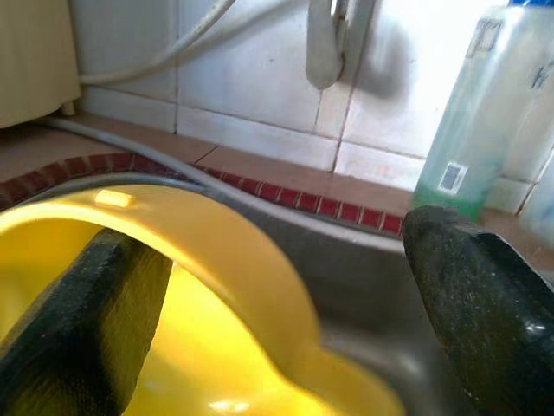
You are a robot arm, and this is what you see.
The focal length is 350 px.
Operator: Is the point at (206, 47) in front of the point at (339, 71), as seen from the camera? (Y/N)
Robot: N
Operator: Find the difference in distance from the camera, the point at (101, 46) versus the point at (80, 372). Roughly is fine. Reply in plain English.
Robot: About 339 millimeters further away.
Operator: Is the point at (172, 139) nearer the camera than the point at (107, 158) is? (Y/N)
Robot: N
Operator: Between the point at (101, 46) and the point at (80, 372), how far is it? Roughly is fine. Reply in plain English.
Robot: Approximately 428 millimeters.
